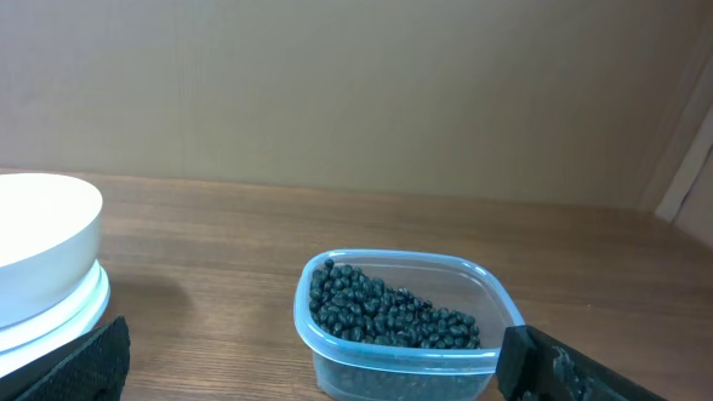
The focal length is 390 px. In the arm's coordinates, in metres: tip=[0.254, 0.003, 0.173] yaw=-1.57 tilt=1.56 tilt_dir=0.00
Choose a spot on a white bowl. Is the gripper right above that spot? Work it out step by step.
White bowl: pixel (18, 219)
Spot straight below the gripper: below the image
Offset right in the image ≈ -0.279 m
Offset up in the image ≈ 0.247 m
Image right, in the arm's axes = (cos(yaw), sin(yaw)) = (cos(-1.57), sin(-1.57)) = (0.001, -1.000)
Image up, in the arm's axes = (-sin(yaw), cos(yaw)) = (1.000, 0.001)
Move = offset right × image right + offset up × image up = -0.279 × (0.001, -1.000) + 0.247 × (1.000, 0.001) = (0.247, 0.279) m
New position = tip + move = (0.254, 0.003) + (0.247, 0.279) = (0.501, 0.282) m
Length of the move = √(0.247² + 0.279²) = 0.373 m
Lined up (within 0.02 m)? 0.373 ≥ 0.02, so no
